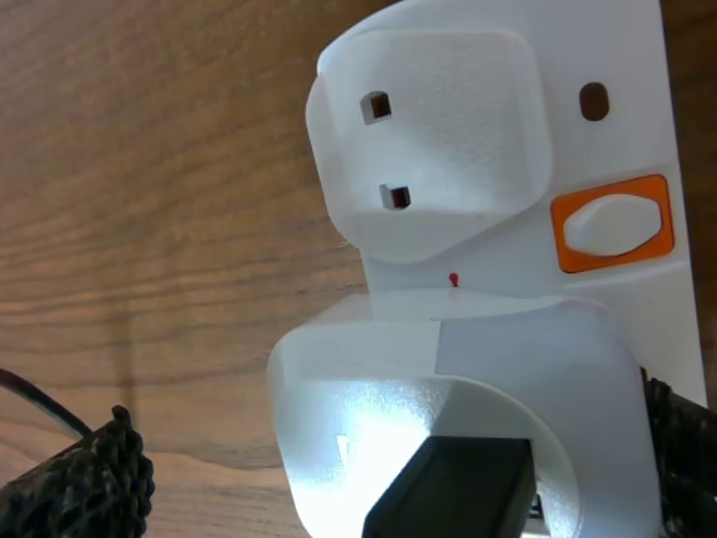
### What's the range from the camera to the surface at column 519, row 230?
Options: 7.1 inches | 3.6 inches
3.6 inches

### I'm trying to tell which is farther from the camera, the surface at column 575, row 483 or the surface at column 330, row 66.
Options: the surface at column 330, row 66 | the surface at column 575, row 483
the surface at column 330, row 66

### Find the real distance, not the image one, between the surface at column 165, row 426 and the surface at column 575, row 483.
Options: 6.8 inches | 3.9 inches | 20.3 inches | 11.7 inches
6.8 inches

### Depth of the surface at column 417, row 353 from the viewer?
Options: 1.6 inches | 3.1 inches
3.1 inches

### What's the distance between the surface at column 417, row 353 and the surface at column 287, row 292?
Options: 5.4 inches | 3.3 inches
3.3 inches

